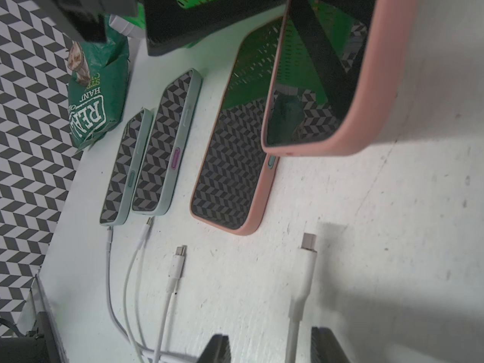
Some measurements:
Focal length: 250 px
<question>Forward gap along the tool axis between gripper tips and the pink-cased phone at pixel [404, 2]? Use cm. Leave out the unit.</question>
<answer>0.6</answer>
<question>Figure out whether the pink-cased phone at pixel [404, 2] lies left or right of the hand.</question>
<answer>right</answer>
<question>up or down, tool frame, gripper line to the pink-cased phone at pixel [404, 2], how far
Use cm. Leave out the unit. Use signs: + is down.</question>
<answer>-9.8</answer>
